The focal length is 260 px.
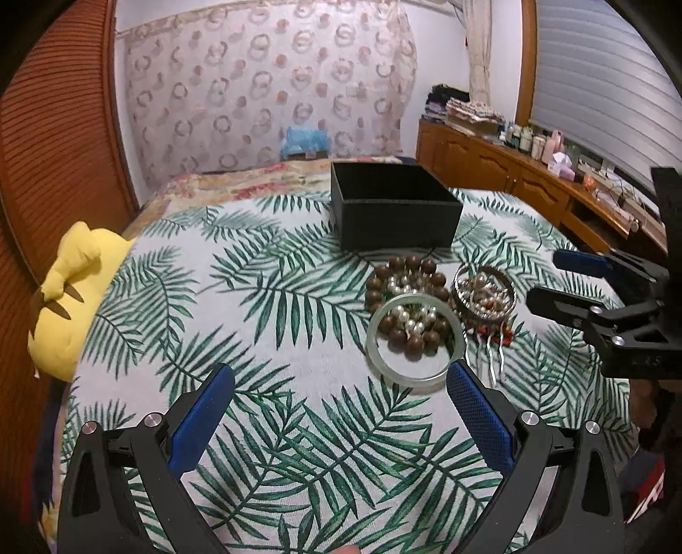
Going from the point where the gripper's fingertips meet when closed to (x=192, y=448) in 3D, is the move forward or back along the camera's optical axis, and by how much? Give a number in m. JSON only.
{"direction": "back", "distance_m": 0.068}

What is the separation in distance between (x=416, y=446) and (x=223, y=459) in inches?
4.71

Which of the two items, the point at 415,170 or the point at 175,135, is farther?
the point at 175,135

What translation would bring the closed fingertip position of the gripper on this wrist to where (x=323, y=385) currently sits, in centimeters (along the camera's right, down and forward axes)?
(-1.1, 2.9, 3.6)

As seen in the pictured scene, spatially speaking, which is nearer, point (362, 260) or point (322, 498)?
point (322, 498)

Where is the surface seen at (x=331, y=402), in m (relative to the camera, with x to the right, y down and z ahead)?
(-0.006, 0.072, 0.158)

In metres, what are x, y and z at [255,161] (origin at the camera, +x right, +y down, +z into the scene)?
(-0.691, -1.041, 1.855)

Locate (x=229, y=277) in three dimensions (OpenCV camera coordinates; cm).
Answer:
(-10.8, -1.3, 23.9)

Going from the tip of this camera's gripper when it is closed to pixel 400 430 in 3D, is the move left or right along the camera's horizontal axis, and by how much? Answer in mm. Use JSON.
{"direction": "right", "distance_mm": 37}

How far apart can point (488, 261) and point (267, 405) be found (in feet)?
0.887

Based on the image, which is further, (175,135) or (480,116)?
(175,135)

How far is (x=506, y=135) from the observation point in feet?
4.378

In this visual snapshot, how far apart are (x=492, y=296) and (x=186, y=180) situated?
1.467m

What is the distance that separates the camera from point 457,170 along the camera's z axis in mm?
1626

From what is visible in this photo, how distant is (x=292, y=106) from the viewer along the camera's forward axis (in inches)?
64.63

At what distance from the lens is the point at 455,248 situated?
0.283 metres

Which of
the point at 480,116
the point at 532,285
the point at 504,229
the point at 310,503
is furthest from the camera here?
the point at 480,116

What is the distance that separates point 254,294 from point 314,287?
54 mm

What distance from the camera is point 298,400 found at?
0.158 m

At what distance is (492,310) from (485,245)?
0.450 ft

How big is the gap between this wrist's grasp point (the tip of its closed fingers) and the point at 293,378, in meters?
0.056

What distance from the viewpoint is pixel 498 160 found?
1221 mm

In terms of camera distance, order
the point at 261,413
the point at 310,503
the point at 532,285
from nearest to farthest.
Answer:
1. the point at 310,503
2. the point at 261,413
3. the point at 532,285

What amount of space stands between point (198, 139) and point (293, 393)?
217.5 cm

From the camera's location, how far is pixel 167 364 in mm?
167

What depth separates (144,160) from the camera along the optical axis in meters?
1.518

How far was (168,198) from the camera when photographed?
100.4cm
